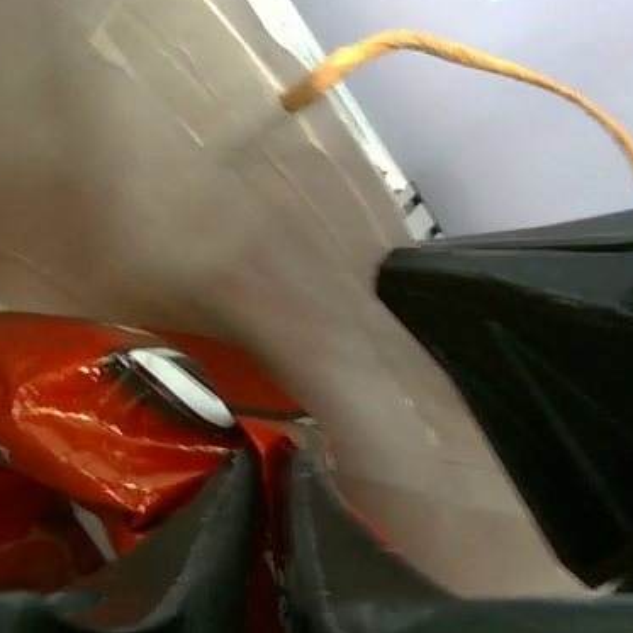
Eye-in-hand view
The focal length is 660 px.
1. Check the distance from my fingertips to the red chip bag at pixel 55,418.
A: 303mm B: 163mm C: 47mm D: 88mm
C
